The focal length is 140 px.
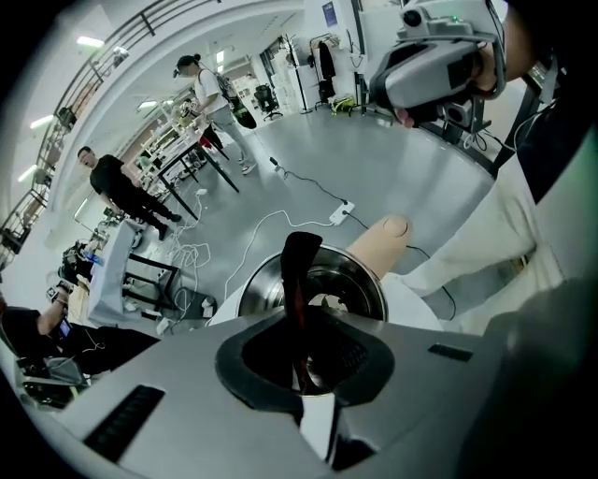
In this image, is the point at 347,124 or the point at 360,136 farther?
the point at 347,124

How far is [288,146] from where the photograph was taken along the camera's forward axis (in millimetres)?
2019

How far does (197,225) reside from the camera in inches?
64.99

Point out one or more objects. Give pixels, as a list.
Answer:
- tea bag (300, 272)
- kettle (262, 297)
- tan wooden handle (379, 246)

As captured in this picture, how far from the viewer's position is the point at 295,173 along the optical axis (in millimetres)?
1615

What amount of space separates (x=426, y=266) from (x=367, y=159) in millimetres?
1378

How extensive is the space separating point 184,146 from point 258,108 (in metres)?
4.915

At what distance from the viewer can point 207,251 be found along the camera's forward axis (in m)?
1.383

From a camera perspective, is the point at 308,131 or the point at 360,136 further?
the point at 308,131

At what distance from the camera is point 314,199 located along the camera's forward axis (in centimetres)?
133.8

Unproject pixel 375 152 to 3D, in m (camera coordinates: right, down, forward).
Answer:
(0.928, -1.047, 1.478)

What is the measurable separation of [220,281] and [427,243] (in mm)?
1760

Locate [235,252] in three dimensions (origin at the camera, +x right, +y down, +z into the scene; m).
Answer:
(-0.609, 0.137, 1.279)

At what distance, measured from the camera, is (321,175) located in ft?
4.871

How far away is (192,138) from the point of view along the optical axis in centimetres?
123.7

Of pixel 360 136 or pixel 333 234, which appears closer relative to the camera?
pixel 333 234

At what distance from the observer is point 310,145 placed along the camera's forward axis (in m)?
1.874

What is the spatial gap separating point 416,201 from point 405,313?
4.184ft
